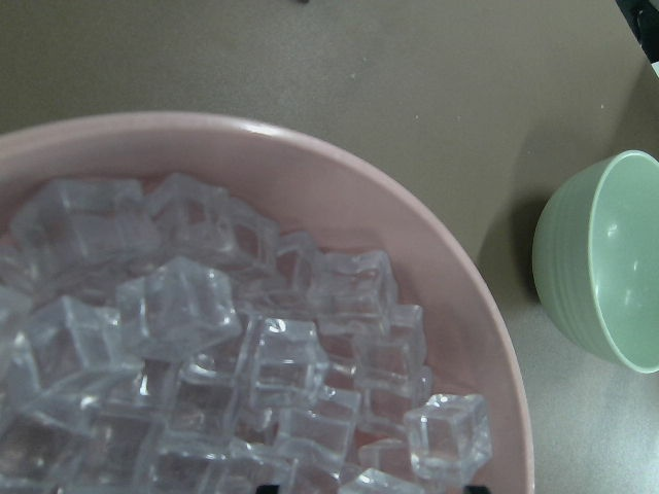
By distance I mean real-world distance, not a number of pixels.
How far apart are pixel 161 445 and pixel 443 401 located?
9.4 centimetres

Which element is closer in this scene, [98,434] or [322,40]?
[98,434]

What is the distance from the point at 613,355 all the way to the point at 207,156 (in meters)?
0.252

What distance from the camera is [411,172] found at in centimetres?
26.4

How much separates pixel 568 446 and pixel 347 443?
0.242 metres

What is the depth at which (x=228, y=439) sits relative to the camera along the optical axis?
152 mm

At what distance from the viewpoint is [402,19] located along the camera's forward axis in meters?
0.266

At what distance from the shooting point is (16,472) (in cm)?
12.1

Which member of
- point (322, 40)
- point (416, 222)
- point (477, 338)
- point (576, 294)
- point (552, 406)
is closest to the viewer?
point (416, 222)

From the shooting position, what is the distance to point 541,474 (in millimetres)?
313

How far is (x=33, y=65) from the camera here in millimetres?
168

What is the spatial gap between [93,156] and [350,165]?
2.39 inches

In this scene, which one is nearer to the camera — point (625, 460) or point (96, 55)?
point (96, 55)

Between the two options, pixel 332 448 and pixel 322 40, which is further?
pixel 322 40

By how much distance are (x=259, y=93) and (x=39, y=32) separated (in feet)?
0.282

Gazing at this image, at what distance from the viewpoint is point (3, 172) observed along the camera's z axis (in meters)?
0.093

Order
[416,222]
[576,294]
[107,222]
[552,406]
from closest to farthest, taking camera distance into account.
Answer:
[107,222] → [416,222] → [576,294] → [552,406]

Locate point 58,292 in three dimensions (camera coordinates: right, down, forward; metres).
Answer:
(-0.067, 0.012, 0.117)

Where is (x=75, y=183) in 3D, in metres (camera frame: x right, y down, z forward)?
(-0.060, -0.014, 0.111)

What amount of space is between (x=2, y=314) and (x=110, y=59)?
117mm

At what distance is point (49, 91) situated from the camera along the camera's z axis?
0.558ft

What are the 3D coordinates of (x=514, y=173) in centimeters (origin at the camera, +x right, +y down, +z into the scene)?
(12.0, -4.7, 31.3)

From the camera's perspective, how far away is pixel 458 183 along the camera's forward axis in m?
0.284
